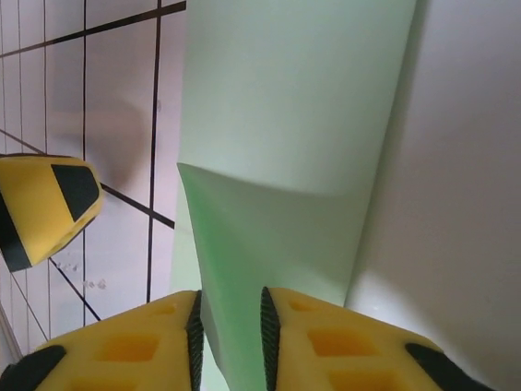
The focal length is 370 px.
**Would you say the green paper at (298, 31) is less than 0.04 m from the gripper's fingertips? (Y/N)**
N.

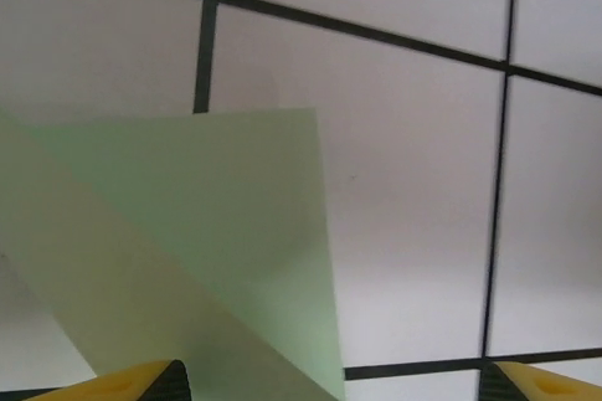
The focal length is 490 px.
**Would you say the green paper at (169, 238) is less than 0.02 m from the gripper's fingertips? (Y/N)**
N.

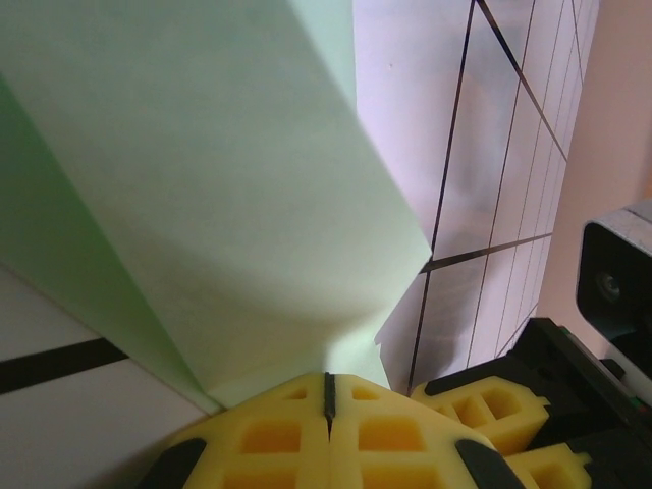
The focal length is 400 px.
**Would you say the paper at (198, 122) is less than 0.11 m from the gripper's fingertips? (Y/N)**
Y.

